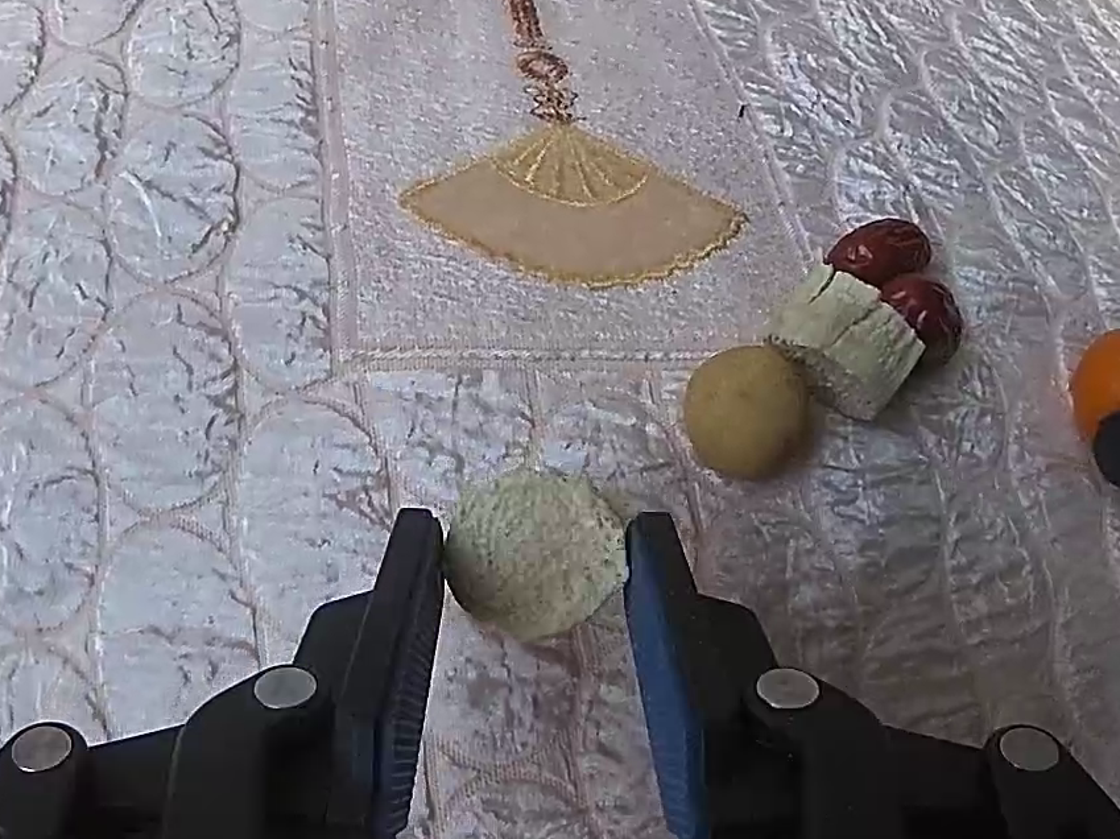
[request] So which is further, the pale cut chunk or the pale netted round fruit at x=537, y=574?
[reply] pale cut chunk
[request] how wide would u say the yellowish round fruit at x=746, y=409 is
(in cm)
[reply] 2.4
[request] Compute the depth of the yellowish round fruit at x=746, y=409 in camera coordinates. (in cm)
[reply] 14.1
